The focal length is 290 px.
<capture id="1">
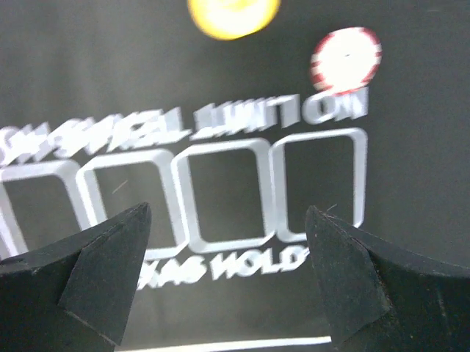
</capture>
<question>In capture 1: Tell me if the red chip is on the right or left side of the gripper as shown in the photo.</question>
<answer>right</answer>
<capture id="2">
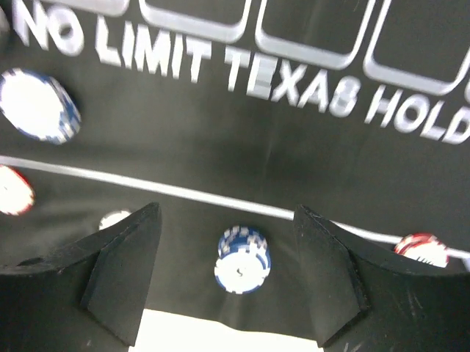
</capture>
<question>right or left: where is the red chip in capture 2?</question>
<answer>left</answer>
